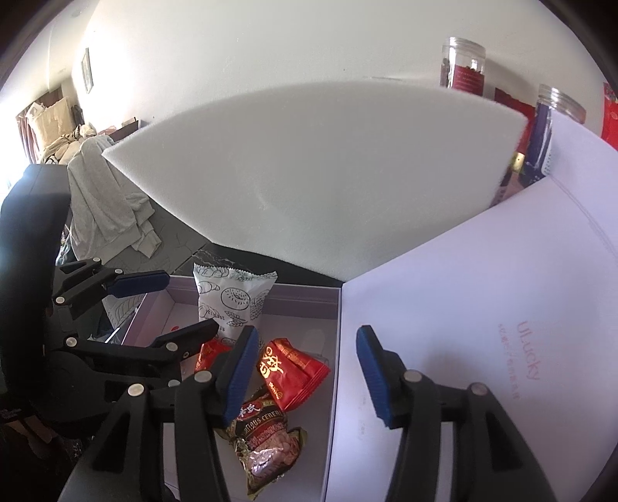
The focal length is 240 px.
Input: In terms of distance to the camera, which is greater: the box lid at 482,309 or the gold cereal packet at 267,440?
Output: gold cereal packet
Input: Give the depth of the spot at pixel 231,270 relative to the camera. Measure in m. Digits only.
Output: 0.218
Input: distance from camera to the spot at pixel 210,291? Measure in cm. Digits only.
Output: 20.7
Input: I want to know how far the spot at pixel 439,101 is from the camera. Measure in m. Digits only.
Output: 0.094
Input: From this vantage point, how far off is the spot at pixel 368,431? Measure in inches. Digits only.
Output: 4.7
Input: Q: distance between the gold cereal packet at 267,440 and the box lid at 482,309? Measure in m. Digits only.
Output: 0.178
